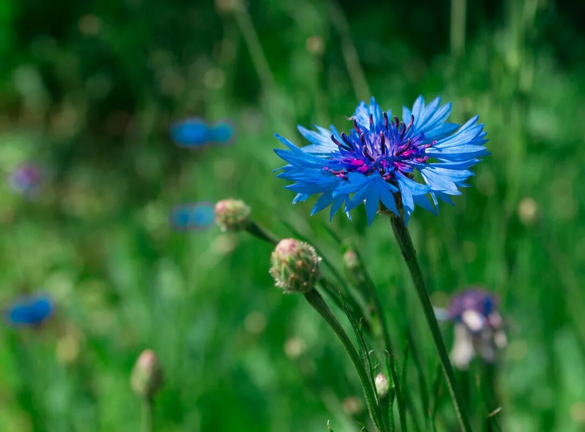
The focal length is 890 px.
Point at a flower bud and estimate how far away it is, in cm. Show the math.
Location: (295, 266)
Edges: (287, 238), (302, 292)
Apparent size = sqrt((302 - 287)**2 + (292 - 238)**2) = 56 px
Real size ~ 1.2 cm
Distance = focal length * real size / apparent size = 890 * 1.2 / 56 = 19.1 cm
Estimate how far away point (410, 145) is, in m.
0.21
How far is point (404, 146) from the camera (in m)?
0.21
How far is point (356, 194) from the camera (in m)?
0.18
